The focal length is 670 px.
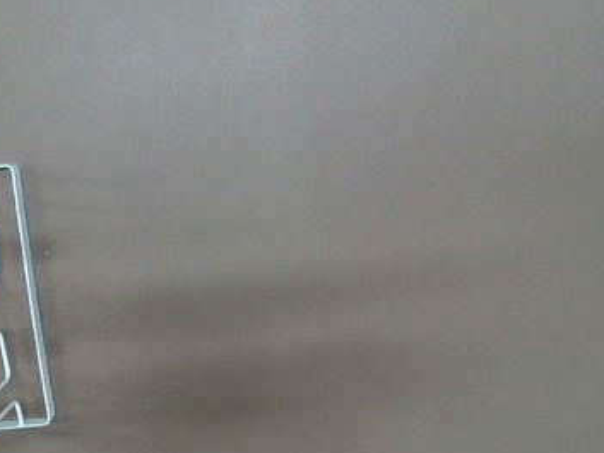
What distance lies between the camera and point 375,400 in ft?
1.909

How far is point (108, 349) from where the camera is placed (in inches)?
21.95

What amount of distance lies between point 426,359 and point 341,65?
0.851 ft

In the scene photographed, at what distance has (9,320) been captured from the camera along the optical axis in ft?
1.792

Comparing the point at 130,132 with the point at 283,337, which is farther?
the point at 283,337

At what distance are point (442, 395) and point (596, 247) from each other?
181mm

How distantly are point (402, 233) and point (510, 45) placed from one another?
173 mm

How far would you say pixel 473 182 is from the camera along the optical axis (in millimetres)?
560

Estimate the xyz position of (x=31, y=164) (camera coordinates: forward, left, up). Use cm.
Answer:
(53.0, 22.2, 5.1)

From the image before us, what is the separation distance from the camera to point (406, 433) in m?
0.588

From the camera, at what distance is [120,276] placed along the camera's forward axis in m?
0.549

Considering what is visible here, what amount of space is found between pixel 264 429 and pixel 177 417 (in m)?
0.077

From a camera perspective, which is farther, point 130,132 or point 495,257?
point 495,257

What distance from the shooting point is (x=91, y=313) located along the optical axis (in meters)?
0.552

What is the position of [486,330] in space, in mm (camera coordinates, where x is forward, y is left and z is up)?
(580, -158, -90)

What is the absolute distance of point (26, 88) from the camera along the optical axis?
0.521m

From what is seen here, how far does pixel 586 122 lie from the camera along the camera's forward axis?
0.560 metres

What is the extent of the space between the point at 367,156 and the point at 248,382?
0.217 meters

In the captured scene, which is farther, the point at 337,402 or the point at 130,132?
the point at 337,402

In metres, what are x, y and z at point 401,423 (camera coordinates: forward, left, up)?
(0.587, -0.086, -0.173)

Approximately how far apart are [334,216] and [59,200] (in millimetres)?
229
